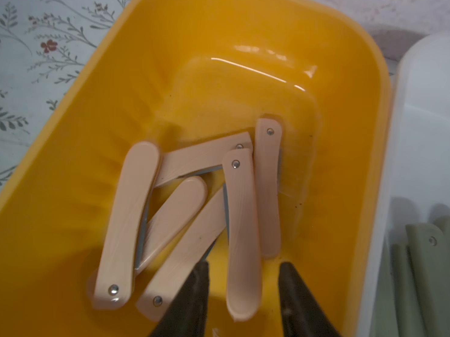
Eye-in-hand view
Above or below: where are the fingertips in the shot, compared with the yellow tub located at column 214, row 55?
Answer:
In the shot, the fingertips are below the yellow tub located at column 214, row 55.
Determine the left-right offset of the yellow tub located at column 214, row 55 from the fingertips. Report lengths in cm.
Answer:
About 2.8 cm to the left.
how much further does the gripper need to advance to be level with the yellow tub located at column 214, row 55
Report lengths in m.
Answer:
0.146 m ahead.
